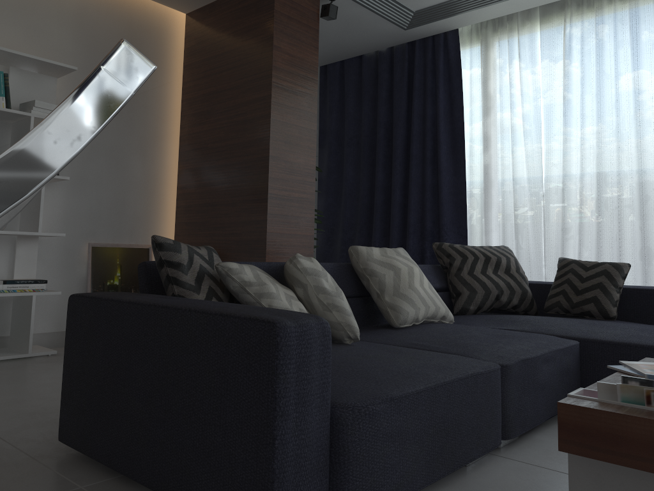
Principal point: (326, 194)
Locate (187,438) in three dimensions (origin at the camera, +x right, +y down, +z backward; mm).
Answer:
(-339, 589, -1369)

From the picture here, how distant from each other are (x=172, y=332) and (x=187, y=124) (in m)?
3.13

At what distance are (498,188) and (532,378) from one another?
8.56 feet

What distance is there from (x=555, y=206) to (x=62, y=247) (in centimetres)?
351

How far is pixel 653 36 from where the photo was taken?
3842 mm

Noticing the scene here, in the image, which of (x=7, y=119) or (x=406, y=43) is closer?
(x=7, y=119)

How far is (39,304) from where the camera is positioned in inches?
145

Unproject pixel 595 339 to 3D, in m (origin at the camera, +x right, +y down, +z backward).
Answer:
(1.19, 0.64, -2.51)

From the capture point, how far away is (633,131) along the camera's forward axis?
3.85 meters

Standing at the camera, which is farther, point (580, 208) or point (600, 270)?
point (580, 208)

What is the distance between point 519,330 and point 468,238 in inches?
73.8

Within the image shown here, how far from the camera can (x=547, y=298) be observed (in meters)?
3.32

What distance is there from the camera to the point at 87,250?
395cm

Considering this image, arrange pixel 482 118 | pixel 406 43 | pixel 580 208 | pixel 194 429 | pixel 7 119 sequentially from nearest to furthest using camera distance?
1. pixel 194 429
2. pixel 7 119
3. pixel 580 208
4. pixel 482 118
5. pixel 406 43

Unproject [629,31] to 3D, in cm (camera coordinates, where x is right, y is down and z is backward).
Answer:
(210, -114, -392)

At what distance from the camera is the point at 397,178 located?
4.95 metres

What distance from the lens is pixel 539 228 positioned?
420 cm

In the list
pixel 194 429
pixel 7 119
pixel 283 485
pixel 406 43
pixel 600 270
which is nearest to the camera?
pixel 283 485

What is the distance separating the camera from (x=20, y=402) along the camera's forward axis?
237cm

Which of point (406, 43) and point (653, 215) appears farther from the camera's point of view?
point (406, 43)

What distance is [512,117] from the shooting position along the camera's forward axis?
4.38m

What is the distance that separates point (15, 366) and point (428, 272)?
238cm

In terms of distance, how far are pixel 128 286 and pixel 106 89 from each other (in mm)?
4234
